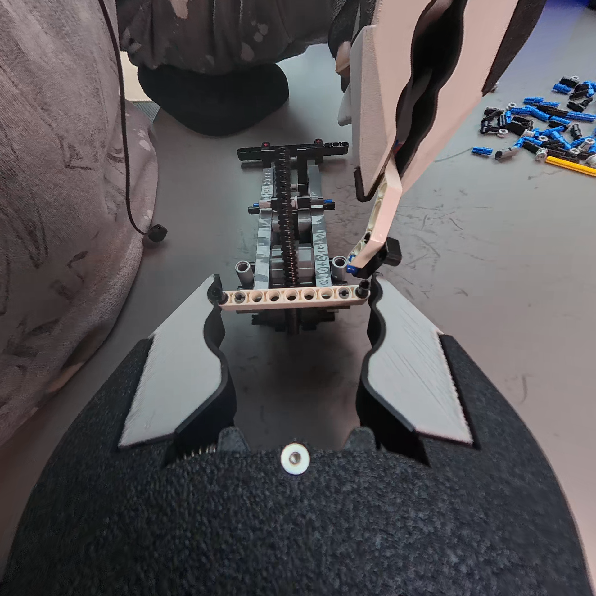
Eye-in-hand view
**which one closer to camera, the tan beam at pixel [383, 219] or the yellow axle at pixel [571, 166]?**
In this photo, of the tan beam at pixel [383, 219] and the yellow axle at pixel [571, 166], the one closer to the camera is the tan beam.

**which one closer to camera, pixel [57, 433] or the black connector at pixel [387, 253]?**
In this photo, of pixel [57, 433] and the black connector at pixel [387, 253], the one closer to the camera is the black connector at pixel [387, 253].

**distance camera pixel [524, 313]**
Relative to the camera, pixel [524, 313] sits at a depth of 16.9 centimetres.

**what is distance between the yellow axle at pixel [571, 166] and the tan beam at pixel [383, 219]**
In the real scene, the yellow axle at pixel [571, 166] and the tan beam at pixel [383, 219] are separated by 23.2 centimetres, point to point.

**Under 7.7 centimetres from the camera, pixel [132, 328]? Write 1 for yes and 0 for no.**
0

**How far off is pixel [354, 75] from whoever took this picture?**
The z-distance from the camera to pixel [354, 75] is 11.2 centimetres.

